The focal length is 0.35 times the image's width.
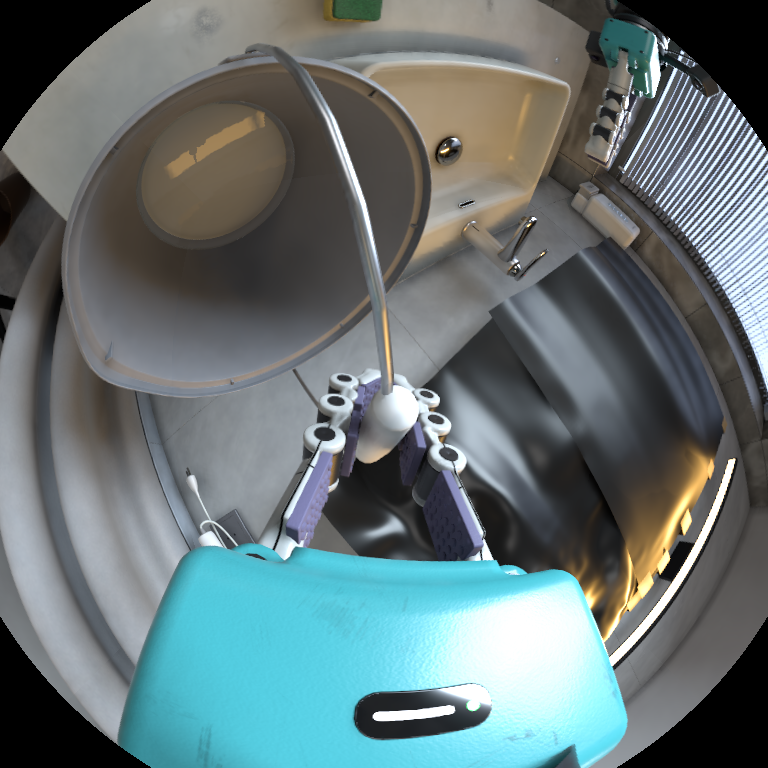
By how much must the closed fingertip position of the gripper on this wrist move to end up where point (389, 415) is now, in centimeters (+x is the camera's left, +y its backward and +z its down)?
(-0.3, 5.8, 0.2)

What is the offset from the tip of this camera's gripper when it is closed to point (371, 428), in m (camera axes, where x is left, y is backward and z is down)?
(0.003, 0.048, 0.008)

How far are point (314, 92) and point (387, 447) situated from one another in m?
0.130

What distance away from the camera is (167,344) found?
0.195 metres

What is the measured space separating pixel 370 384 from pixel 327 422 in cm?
3.8

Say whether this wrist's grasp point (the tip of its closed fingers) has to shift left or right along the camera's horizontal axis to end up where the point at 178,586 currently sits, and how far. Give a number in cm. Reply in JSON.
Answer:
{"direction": "left", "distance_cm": 3.0}

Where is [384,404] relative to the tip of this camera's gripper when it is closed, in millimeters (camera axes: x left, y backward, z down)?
(-2, 57, -1)

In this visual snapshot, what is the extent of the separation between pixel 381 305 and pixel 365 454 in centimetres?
8.9

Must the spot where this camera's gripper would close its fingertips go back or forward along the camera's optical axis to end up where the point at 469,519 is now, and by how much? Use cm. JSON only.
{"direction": "back", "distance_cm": 8.0}

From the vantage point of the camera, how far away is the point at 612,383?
42.1 centimetres

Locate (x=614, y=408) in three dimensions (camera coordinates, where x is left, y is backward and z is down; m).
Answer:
(-0.466, -0.406, 0.049)

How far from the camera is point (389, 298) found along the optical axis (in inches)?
20.83

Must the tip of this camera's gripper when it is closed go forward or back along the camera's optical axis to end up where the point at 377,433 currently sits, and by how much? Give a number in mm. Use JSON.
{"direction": "back", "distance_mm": 49}

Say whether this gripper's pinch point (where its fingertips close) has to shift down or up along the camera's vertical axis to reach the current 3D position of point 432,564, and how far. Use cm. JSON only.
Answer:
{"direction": "down", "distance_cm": 2.8}

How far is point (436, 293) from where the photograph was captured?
528 mm

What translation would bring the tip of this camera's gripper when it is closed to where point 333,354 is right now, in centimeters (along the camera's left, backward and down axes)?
(9.3, -35.1, -6.4)

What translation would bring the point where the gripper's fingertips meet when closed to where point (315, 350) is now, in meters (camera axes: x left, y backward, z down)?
(0.076, -0.147, -0.046)

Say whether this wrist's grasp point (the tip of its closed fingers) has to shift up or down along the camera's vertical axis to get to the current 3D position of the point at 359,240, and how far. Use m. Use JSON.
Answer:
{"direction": "up", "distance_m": 0.043}

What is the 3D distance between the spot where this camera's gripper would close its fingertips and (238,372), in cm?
18.2

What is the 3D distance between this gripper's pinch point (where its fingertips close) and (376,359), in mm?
348
